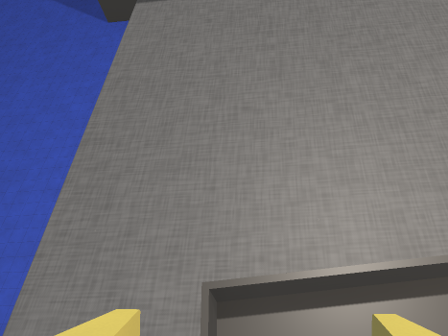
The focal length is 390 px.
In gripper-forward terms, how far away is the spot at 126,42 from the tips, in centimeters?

37.9 cm from the fingertips.

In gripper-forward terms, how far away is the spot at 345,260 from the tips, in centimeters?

15.9 cm from the fingertips.

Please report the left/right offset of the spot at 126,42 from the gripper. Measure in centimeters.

Estimate: 16.8 cm to the left.

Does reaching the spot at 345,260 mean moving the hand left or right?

Right, judging by the image.

